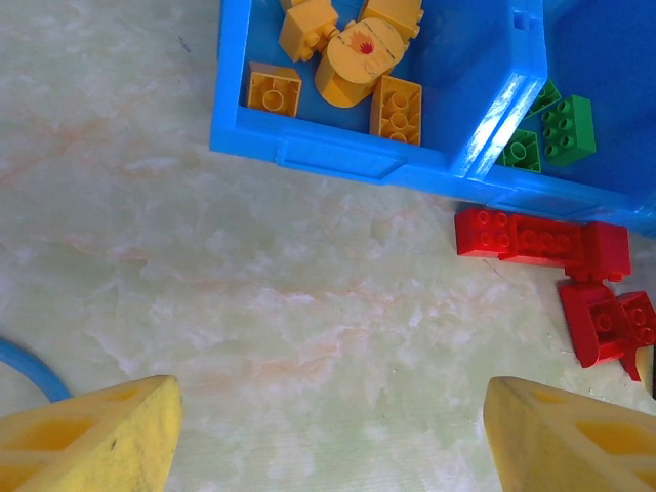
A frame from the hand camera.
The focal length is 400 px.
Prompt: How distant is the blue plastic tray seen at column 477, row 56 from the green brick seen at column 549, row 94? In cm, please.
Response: ~14.4 cm

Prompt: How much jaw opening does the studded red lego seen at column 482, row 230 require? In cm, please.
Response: ~3.8 cm

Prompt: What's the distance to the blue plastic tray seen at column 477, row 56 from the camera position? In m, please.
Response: ~0.235 m

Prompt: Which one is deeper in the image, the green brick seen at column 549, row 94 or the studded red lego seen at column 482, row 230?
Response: The green brick

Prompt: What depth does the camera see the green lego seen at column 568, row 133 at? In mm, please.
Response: ~325 mm

